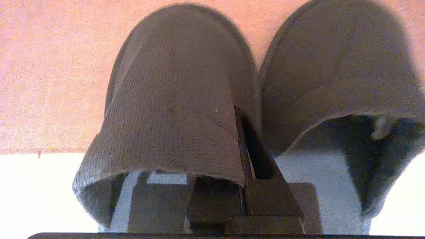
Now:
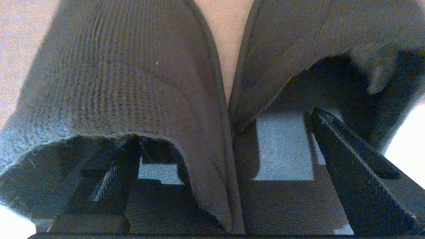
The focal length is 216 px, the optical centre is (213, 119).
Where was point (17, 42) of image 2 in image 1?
[62, 68]
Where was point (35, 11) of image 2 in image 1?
[79, 41]
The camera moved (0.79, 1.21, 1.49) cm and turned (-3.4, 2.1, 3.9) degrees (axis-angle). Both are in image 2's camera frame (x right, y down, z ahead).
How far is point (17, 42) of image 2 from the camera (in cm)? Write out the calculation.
In image 1: (62, 68)
Lens distortion: small
Corrected for the turn = (62, 68) rotated by (3.4, -2.1, -3.9) degrees = (44, 64)
Disparity in x = 44 - 17 = 27 px
Pixels from centre = 44 - 213 = -169 px
Depth = (focal length · move right - pixels from centre · move ahead) / disparity = (216 · 0.79 - (-169) · 1.49) / 27 = (170.64 - (-251.81)) / 27 = 422.45 / 27 = 15.6 cm
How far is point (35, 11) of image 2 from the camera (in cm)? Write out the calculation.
In image 1: (79, 41)
Lens distortion: small
Corrected for the turn = (79, 41) rotated by (3.4, -2.1, -3.9) degrees = (59, 34)
Disparity in x = 59 - 35 = 24 px
Pixels from centre = 59 - 213 = -154 px
Depth = (focal length · move right - pixels from centre · move ahead) / disparity = (216 · 0.79 - (-154) · 1.49) / 24 = (170.64 - (-229.46)) / 24 = 400.1 / 24 = 16.7 cm
